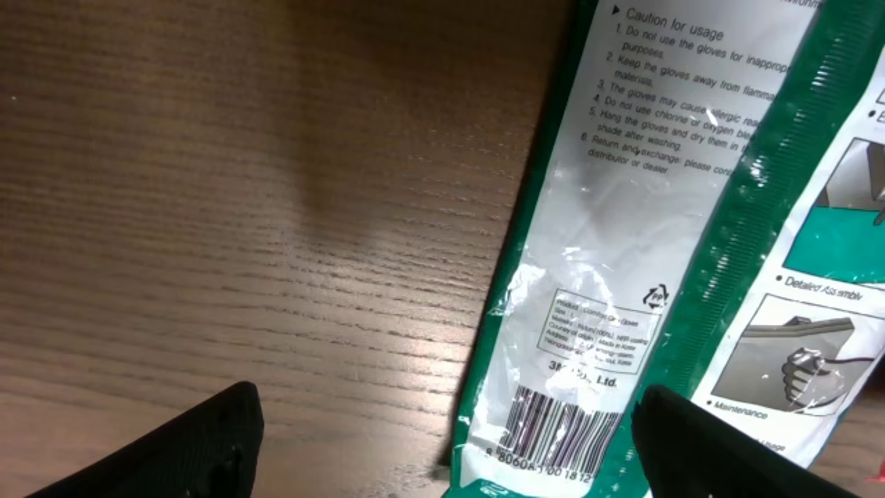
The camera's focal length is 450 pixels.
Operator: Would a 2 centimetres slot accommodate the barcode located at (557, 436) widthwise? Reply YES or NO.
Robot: NO
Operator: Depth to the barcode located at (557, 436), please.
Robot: 152 millimetres, roughly.
